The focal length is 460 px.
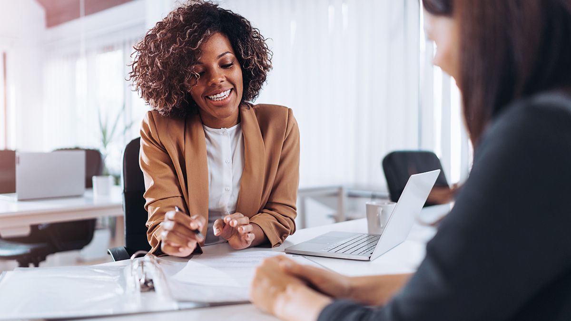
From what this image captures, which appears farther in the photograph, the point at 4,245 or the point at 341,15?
the point at 341,15

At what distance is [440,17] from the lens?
0.57 m

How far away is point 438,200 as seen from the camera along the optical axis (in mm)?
627

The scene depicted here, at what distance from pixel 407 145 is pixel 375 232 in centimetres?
194

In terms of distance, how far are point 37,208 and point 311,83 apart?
7.46 ft

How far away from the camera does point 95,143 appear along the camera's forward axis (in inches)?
234

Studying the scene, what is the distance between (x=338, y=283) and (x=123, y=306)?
355mm

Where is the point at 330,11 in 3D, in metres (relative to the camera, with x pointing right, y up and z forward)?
(0.36, 1.18, 3.62)

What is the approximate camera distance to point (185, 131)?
1.41 meters

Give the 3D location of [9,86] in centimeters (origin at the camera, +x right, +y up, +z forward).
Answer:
(-337, 90, 558)

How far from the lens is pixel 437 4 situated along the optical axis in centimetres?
57

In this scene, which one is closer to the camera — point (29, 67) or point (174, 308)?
point (174, 308)

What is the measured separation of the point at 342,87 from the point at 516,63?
312cm

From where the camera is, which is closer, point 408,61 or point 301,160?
point 408,61

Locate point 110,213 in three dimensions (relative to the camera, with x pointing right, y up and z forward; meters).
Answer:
(-0.94, -0.28, 2.44)

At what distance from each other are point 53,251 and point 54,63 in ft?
14.1

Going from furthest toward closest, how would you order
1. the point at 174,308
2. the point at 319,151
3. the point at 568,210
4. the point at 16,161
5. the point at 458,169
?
the point at 319,151 > the point at 458,169 > the point at 16,161 > the point at 174,308 > the point at 568,210

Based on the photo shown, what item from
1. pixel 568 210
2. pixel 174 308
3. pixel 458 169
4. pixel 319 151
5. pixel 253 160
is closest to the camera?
pixel 568 210

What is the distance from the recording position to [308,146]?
3.84m

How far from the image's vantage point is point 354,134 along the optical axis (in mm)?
3510

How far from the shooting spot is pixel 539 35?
483mm

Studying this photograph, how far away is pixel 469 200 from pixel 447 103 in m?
2.76

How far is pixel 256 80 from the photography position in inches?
64.9
